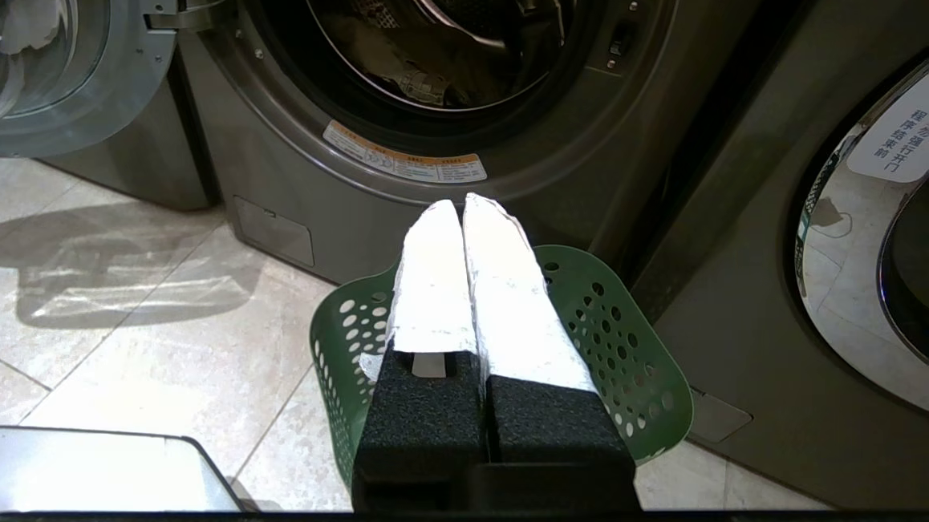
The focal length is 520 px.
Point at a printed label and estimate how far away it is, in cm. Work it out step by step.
Location: (432, 170)
Opposite edges: (325, 139), (486, 177)
Span in the image = √((486 - 325)² + (177 - 139)²) = 165 px
Physical span ≈ 24.5 cm
Depth = focal length · physical span / span in the image = 520 · 24.5 / 165 = 77.2 cm
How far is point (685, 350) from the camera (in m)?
0.707
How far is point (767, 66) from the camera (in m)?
0.474
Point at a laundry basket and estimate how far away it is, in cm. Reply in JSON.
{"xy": [634, 370], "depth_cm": 65.0}
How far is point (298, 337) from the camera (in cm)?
91.2
